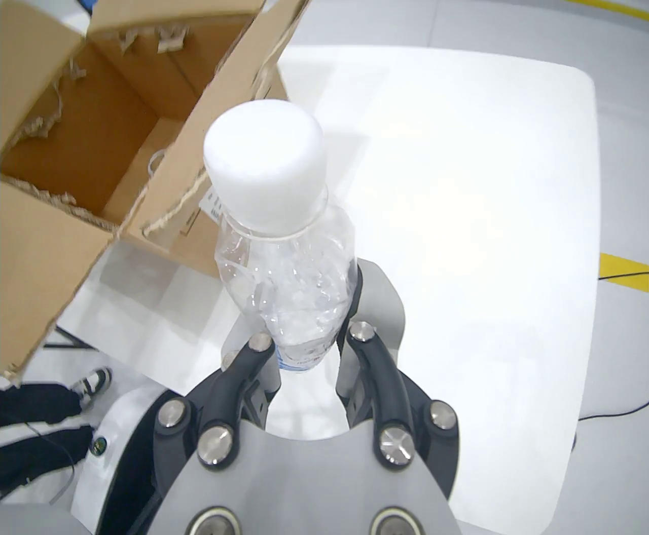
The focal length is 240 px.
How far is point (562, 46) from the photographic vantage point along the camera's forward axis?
1.050m

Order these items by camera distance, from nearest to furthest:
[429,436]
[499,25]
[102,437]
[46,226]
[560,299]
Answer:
[429,436] → [46,226] → [560,299] → [102,437] → [499,25]

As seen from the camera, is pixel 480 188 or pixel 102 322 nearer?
pixel 480 188

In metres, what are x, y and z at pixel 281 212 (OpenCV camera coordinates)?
(-0.010, -0.014, 0.064)

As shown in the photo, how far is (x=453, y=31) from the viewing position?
3.880ft

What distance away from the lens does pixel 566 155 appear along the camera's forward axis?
0.284 meters

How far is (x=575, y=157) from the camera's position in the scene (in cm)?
28.1

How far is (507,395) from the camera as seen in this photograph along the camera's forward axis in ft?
0.778

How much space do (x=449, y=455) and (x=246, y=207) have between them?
0.268 feet

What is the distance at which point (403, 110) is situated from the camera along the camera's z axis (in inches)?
13.83

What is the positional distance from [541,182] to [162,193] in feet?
1.328

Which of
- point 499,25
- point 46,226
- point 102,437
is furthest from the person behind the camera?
point 499,25

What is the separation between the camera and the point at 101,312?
0.375 m

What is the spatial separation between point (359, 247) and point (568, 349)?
0.789 feet

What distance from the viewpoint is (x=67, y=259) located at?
17.4 cm

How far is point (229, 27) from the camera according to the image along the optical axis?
230 mm

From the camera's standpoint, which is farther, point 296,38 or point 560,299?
point 296,38

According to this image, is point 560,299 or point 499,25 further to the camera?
point 499,25

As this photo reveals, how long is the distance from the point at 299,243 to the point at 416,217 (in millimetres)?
269

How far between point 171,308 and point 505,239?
0.441 metres

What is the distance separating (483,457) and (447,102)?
43.6 cm

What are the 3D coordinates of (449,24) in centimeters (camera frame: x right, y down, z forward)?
(71.3, -132.7, 120.2)

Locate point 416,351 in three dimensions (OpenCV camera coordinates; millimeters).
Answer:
(106, 89, 266)
